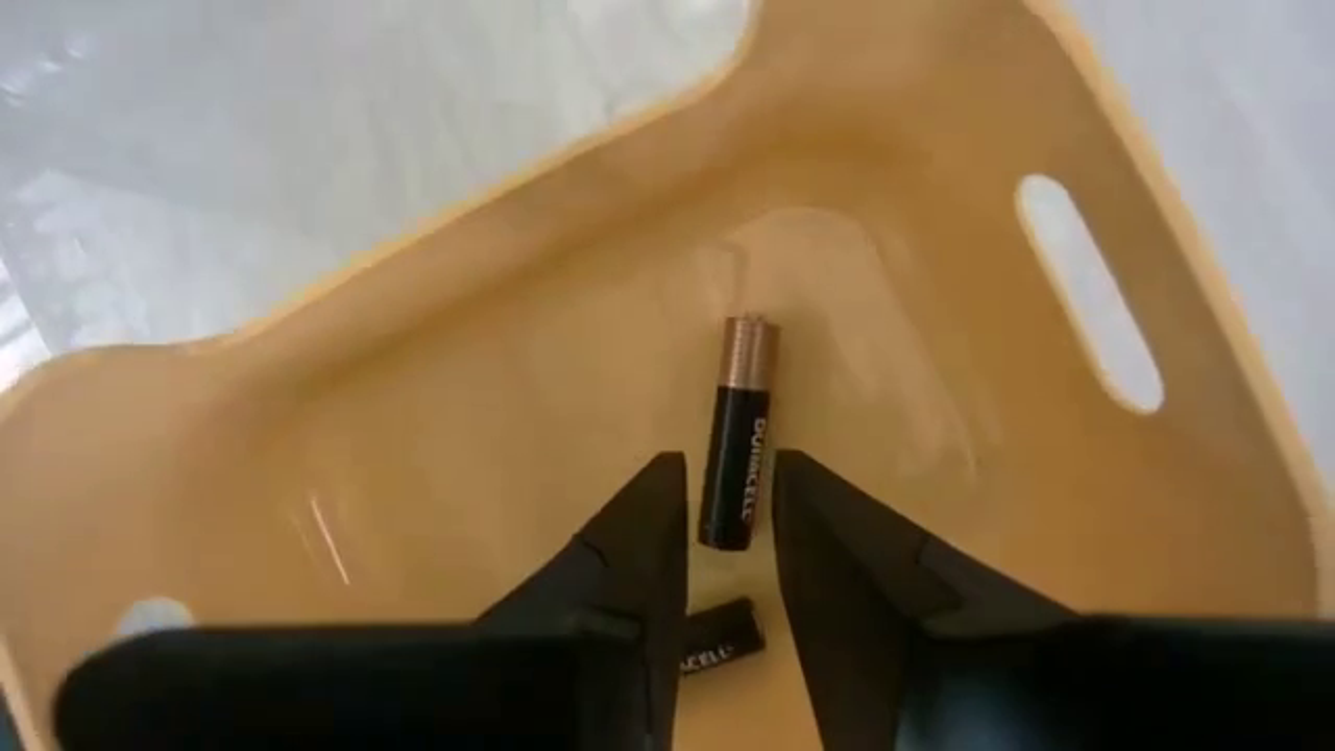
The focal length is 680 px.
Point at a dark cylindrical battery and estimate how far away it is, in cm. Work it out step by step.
Position in the image: (735, 470)
Opposite edges: (724, 550), (755, 318)
Apparent size = √((755 - 724)² + (550 - 318)²) = 234 px
Real size ≈ 4.3 cm
Distance = focal length · real size / apparent size = 680 · 4.3 / 234 = 12.5 cm
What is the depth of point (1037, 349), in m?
0.106
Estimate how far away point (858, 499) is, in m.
0.084
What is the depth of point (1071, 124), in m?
0.078
